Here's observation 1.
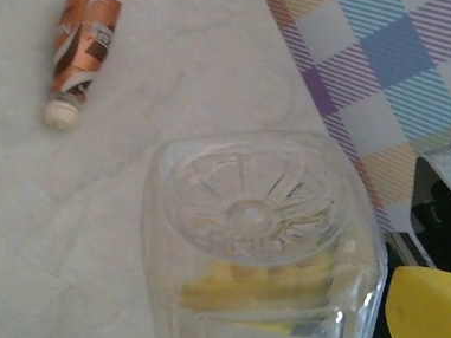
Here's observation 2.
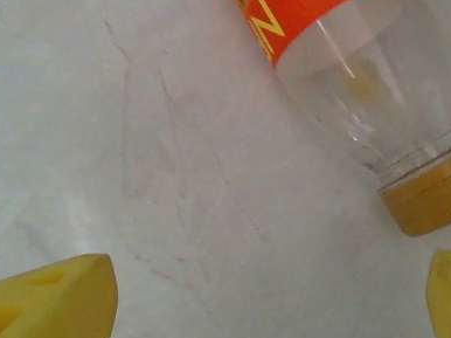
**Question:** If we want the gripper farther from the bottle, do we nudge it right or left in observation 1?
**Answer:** Right

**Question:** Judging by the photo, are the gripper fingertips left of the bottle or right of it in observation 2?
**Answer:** Left

